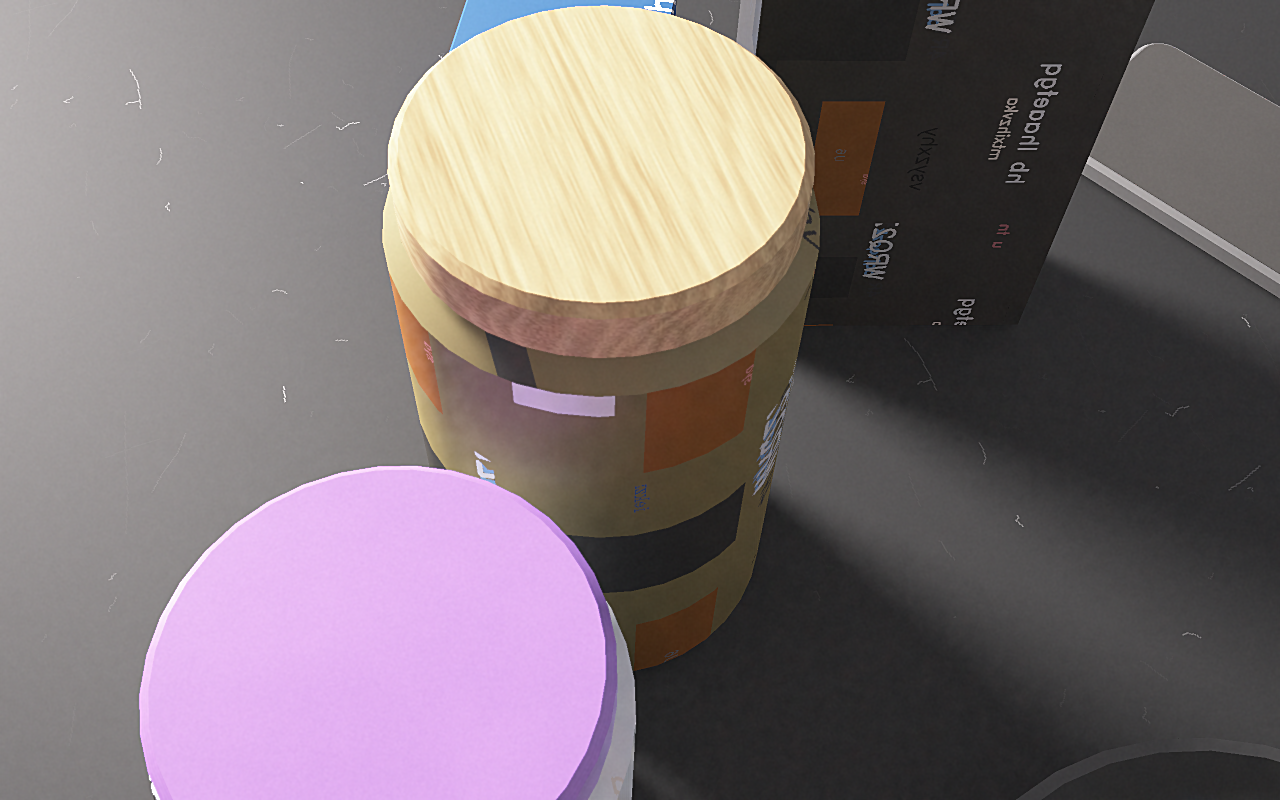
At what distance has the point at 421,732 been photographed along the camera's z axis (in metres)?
0.222

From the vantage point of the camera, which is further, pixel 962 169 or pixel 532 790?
pixel 962 169

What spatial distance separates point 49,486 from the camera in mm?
375

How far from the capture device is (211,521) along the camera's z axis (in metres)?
0.370

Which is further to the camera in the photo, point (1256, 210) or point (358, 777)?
point (1256, 210)

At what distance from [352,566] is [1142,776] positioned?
185 mm

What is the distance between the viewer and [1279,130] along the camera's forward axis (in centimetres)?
45.1

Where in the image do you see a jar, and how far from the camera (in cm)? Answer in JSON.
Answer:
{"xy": [609, 292], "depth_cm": 22.4}

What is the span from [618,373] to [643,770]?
0.137 meters

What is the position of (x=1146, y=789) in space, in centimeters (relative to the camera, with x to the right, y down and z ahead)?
(11.5, 8.8, 30.6)

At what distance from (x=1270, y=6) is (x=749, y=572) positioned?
317 millimetres

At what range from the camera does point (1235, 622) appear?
0.360 m

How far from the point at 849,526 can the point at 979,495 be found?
3.9 cm

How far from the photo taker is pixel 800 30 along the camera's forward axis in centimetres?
31.5

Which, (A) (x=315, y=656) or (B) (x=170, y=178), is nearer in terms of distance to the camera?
(A) (x=315, y=656)

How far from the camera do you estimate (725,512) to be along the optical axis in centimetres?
29.2

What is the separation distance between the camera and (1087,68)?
327 mm

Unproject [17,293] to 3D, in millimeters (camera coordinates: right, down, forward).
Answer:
(-190, -33, 412)
